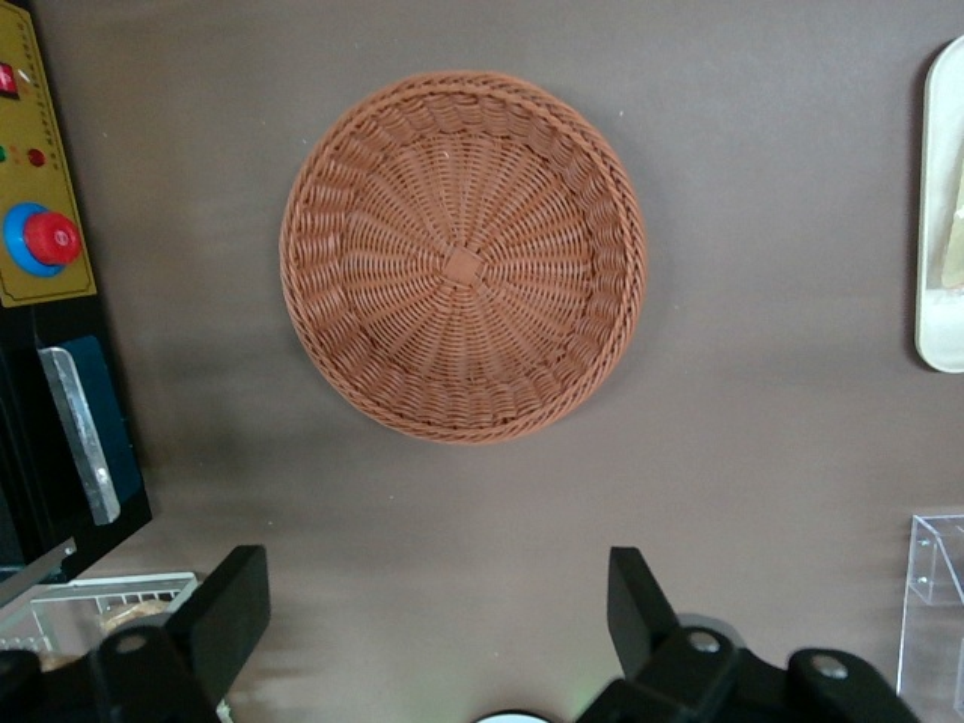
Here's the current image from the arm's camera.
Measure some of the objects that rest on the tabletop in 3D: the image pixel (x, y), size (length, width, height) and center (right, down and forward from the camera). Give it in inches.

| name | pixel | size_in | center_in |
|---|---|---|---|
| brown wicker basket | [463, 253] | [11.1, 11.1, 2.3] | [-0.8, -3.1, 19.2] |

